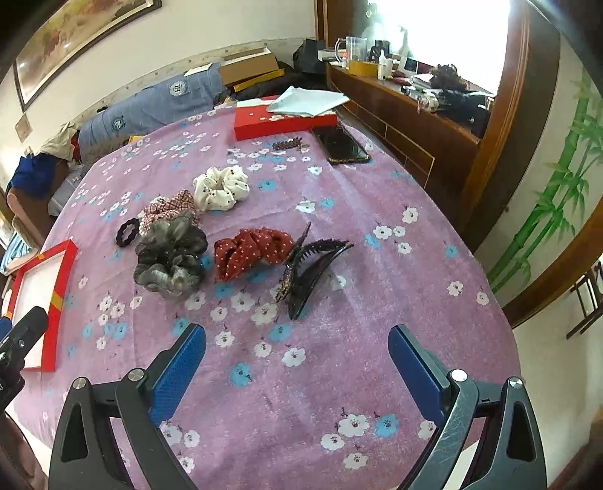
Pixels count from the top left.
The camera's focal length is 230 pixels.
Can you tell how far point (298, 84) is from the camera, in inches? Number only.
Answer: 43
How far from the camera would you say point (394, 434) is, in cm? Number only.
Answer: 15
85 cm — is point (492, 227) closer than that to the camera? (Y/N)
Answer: Y
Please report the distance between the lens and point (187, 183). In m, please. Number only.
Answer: 0.38
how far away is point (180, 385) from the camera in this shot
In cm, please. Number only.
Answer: 8
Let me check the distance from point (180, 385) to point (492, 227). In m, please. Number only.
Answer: 0.67
